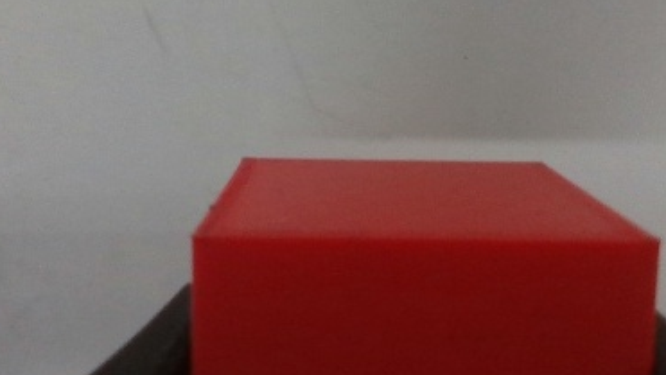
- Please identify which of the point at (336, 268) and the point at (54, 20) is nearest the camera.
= point at (336, 268)
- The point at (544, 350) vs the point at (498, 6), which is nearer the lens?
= point at (544, 350)
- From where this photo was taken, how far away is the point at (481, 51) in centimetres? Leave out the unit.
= 18.1
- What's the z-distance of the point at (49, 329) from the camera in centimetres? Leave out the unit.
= 19.6
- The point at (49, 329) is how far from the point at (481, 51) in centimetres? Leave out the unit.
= 12.0
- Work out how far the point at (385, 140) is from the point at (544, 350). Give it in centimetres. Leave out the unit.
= 9.5
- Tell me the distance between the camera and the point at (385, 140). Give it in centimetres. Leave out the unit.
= 18.5
